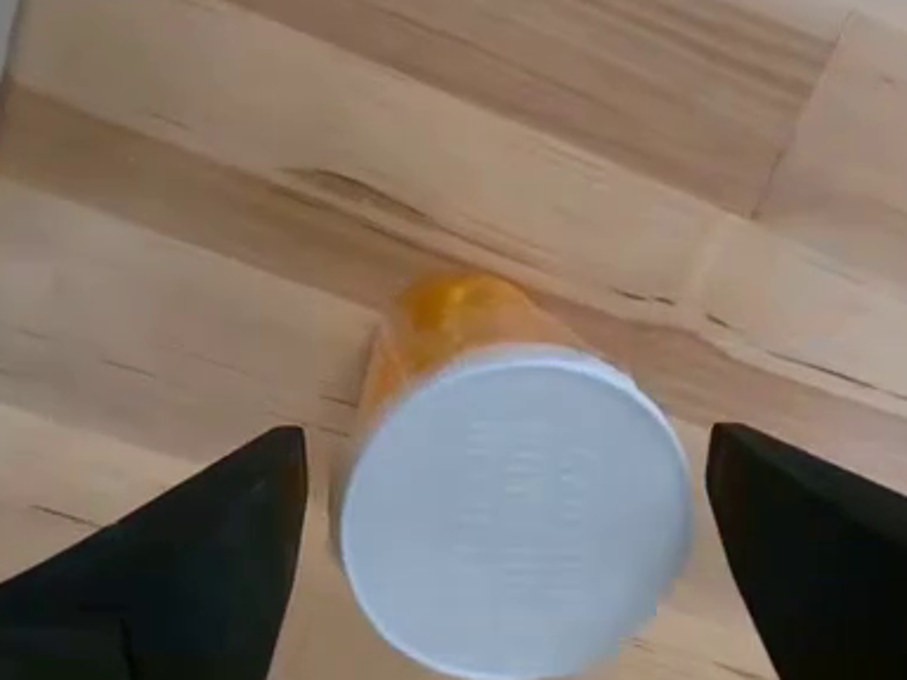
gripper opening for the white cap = 43 millimetres
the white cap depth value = 92 millimetres
